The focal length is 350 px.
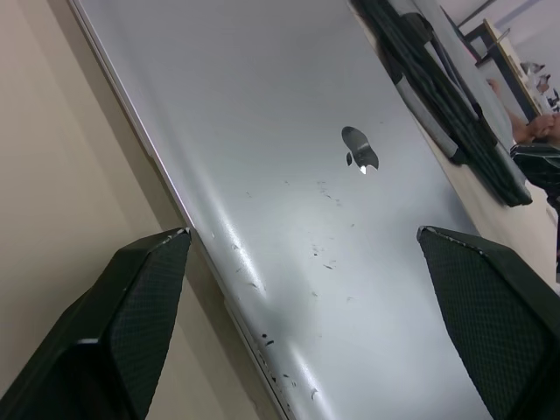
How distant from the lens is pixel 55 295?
0.087 metres

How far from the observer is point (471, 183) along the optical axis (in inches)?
15.27

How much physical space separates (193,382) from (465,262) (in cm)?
8.0

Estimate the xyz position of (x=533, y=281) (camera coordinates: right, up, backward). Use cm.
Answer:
(4.8, -1.4, -6.4)

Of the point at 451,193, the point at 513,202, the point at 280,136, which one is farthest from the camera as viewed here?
the point at 513,202

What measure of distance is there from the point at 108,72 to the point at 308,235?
3.59 inches

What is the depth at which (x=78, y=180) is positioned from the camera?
103 millimetres

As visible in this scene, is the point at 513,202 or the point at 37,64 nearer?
the point at 37,64

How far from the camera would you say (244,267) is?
11.0 cm

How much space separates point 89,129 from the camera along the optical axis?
111 mm

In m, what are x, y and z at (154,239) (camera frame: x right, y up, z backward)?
(-0.031, -0.008, -0.086)

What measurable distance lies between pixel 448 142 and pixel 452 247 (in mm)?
315

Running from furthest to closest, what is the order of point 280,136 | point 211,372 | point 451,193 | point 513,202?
point 513,202 → point 451,193 → point 280,136 → point 211,372

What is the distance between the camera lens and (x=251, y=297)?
0.354ft

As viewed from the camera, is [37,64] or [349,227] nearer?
[37,64]

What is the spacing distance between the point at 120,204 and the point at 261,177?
0.159 feet

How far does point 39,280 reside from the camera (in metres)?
0.086

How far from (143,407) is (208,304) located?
0.044 metres

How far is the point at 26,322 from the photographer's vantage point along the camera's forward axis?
8.0 centimetres

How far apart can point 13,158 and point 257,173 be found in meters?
0.073

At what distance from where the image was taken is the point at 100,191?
0.106 metres

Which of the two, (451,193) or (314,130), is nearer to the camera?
(314,130)

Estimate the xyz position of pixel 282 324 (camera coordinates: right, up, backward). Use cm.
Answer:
(0.1, -3.7, -11.0)
